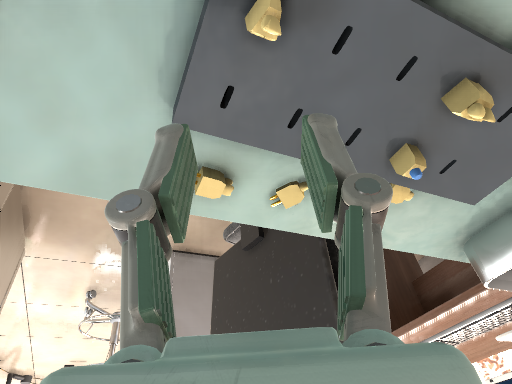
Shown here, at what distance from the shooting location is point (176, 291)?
5.739ft

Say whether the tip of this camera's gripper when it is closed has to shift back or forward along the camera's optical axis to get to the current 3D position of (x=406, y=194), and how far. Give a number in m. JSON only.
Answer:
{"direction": "forward", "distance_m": 0.149}

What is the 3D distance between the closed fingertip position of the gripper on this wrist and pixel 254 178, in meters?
0.136

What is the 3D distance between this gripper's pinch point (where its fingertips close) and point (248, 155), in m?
0.118

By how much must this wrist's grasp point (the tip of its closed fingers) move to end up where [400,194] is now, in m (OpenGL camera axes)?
(0.125, -0.014, -0.148)

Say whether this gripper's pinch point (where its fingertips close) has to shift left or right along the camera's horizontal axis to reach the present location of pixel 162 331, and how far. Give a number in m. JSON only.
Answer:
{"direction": "left", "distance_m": 0.020}

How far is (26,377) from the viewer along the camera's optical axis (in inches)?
127.25

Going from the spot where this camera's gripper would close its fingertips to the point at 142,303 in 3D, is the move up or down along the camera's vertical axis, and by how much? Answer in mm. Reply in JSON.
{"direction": "down", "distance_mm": 38}

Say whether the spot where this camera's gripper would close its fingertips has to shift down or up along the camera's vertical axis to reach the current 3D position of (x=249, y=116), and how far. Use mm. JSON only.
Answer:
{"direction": "up", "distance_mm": 34}

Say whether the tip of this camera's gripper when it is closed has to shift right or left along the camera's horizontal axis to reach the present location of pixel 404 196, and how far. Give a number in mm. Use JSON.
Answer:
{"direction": "right", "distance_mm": 129}

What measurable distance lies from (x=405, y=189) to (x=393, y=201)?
1.4 cm

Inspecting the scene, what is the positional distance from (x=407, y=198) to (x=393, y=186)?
2.2 centimetres

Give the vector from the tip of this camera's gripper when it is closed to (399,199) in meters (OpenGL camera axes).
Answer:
(0.125, -0.018, -0.151)

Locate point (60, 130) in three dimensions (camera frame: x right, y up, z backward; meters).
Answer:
(-0.127, 0.040, -0.219)

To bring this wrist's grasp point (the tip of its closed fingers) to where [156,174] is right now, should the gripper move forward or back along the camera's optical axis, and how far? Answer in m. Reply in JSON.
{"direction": "back", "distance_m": 0.023}

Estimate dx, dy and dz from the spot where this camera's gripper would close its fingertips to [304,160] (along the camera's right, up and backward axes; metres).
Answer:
(0.023, 0.001, -0.004)

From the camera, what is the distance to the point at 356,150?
236 millimetres

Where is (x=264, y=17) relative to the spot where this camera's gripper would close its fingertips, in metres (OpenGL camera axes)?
(0.007, 0.062, -0.007)

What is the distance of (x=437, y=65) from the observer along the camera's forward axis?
0.192 metres

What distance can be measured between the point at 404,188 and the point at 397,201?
0.044ft
